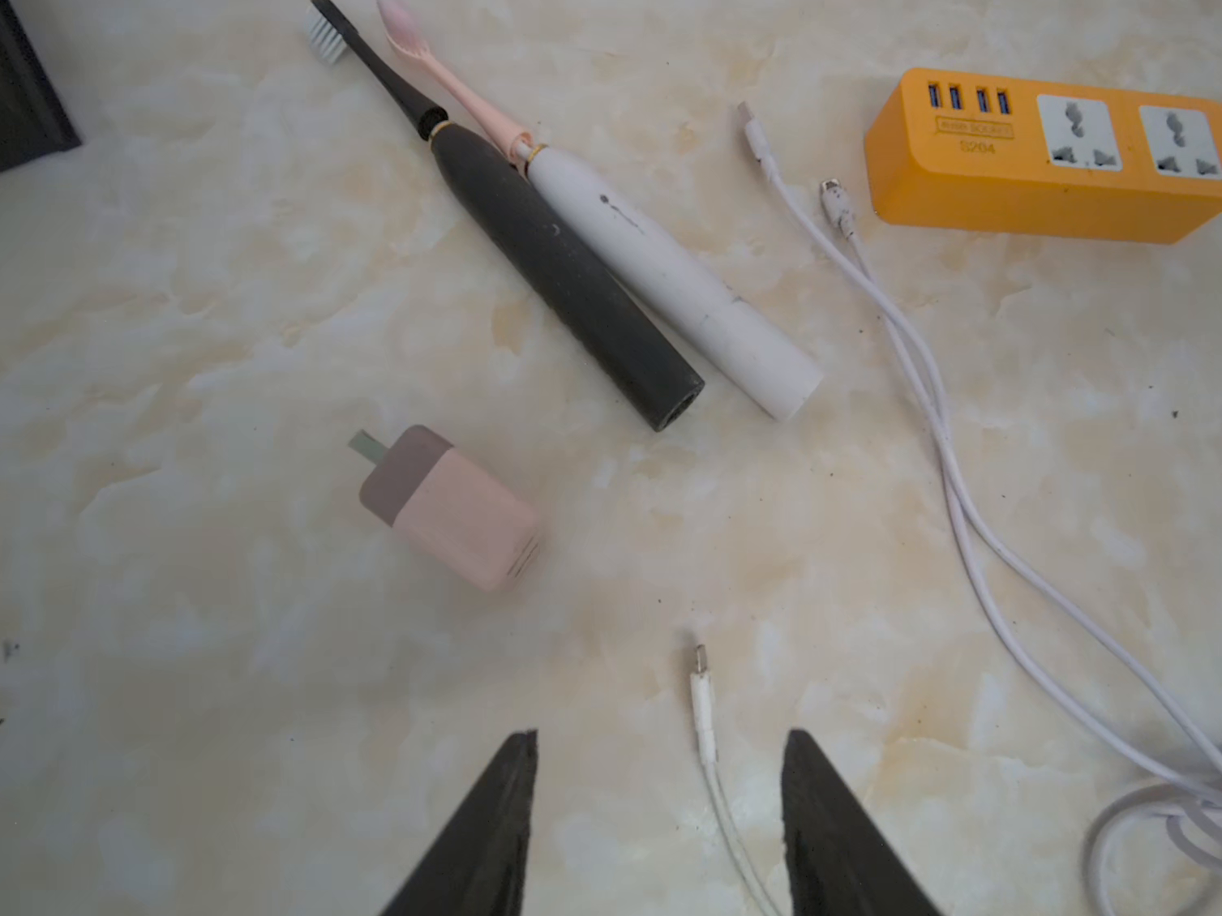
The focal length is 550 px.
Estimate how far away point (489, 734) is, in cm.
17.4
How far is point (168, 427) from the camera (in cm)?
18.3
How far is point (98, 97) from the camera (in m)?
0.209
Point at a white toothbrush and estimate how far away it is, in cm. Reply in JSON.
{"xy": [736, 338], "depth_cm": 19.4}
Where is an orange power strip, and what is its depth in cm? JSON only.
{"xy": [990, 152], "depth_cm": 22.1}
